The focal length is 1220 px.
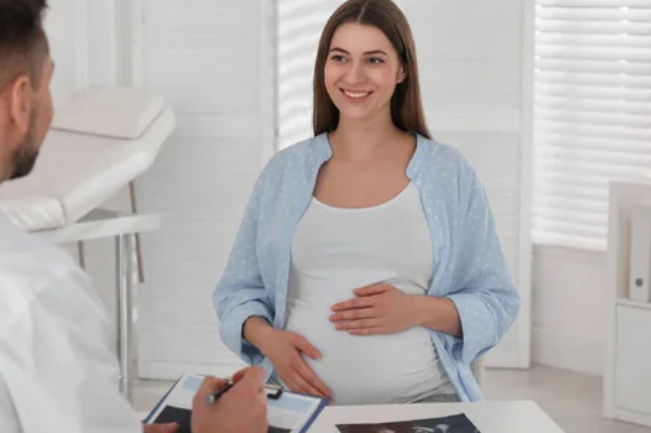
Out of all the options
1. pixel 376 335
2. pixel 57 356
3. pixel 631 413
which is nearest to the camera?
pixel 57 356

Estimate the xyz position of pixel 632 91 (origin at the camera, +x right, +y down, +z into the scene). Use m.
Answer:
(1.07, -0.44, 4.28)

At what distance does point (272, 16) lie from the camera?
13.8 feet

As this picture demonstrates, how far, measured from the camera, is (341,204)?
89.1 inches

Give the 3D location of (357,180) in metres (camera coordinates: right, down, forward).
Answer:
(0.06, -0.07, 2.29)

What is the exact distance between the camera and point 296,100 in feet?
14.2

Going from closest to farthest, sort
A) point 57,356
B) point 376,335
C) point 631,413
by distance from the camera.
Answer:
point 57,356, point 376,335, point 631,413

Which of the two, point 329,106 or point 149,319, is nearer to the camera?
point 329,106

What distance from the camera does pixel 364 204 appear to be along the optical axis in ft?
7.38

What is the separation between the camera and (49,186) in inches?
135

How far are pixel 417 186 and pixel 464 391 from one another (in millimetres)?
381

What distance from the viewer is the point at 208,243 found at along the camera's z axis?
4318mm

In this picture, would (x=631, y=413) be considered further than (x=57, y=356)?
Yes

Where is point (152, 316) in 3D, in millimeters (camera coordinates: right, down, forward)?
(-619, 359, 4378)

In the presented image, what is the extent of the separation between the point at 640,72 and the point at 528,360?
111 cm

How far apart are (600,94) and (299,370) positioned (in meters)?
2.54

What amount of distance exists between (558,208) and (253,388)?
3.14m

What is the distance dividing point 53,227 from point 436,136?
5.02 feet

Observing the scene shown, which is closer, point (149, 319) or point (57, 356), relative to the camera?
point (57, 356)

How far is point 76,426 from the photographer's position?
1094mm

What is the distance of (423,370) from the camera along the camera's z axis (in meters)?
2.17

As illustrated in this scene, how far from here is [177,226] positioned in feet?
14.2

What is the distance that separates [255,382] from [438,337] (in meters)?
0.69
